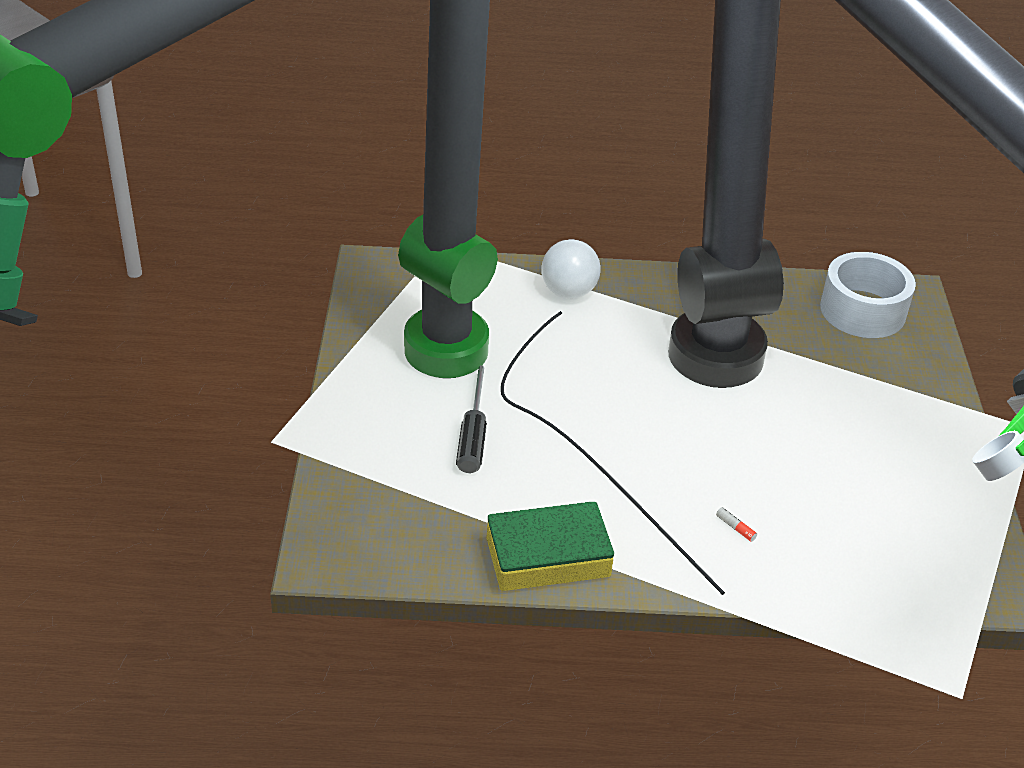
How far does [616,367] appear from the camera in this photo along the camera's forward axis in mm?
1532

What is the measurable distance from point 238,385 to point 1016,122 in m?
1.728

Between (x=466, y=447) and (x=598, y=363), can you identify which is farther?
(x=598, y=363)

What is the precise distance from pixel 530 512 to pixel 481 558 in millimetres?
62

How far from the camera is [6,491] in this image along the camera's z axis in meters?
2.372

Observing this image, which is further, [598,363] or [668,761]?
[668,761]

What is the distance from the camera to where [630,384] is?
151.2cm

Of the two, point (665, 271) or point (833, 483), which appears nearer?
point (833, 483)

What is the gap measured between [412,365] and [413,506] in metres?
0.200

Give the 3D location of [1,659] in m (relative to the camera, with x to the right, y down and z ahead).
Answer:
(-0.761, 0.410, 2.117)

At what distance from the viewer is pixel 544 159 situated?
3207 millimetres

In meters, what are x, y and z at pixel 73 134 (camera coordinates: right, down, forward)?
(-0.987, -0.562, 3.198)

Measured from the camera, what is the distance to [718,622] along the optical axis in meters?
1.288

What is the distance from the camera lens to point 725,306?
1.446 metres

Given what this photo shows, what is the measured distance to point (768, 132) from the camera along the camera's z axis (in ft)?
4.544

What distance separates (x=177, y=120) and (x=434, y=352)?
1990mm

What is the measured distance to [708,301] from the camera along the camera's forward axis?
4.719ft
